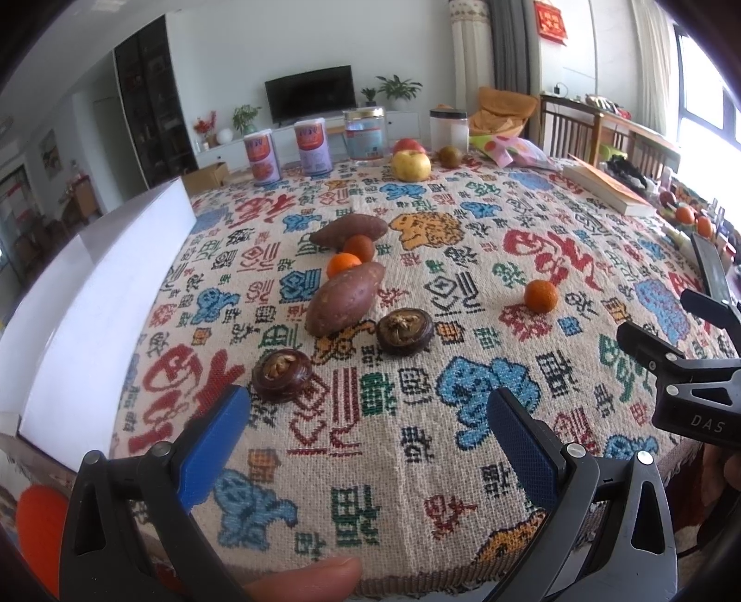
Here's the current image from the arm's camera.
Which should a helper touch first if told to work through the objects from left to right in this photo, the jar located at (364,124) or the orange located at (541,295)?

The jar.

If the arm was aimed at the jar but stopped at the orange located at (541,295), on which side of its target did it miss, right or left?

Right.

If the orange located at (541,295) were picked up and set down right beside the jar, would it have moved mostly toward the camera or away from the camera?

Away from the camera.

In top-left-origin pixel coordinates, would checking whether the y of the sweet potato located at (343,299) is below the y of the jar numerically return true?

No.

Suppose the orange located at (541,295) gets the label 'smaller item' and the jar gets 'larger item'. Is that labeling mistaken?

No.

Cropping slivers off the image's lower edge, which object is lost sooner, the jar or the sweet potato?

The sweet potato.

